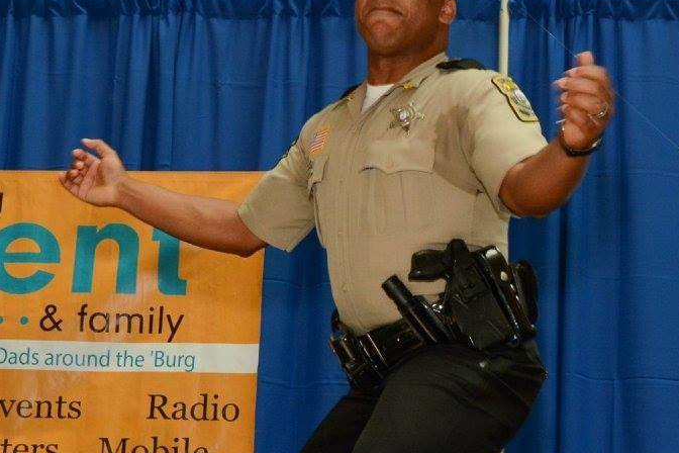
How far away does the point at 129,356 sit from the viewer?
12.0ft

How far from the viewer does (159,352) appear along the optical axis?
3.64 meters

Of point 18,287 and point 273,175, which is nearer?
point 273,175

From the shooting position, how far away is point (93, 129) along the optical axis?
12.7 ft

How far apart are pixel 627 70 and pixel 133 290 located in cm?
150

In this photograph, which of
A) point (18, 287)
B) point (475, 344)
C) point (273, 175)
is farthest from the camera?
point (18, 287)

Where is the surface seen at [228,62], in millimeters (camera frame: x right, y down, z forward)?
(-316, -472, 3832)

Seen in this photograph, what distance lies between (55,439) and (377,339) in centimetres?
139

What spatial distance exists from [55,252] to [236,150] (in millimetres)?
579

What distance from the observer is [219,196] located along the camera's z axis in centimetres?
372

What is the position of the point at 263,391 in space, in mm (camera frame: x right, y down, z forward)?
(-206, 450, 3612)

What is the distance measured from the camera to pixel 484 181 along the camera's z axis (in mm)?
2464

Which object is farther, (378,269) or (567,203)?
(567,203)

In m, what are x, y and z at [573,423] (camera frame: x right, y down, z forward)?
(0.62, 0.53, 3.48)

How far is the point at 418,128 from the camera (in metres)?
2.63

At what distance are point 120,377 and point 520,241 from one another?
3.78ft

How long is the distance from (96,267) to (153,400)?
0.41 metres

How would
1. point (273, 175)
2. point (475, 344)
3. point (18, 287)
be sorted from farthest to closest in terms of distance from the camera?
point (18, 287) → point (273, 175) → point (475, 344)

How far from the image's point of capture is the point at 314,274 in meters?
3.68

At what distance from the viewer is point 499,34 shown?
3.69 meters

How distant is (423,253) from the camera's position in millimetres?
2526

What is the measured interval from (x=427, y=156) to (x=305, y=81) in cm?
124
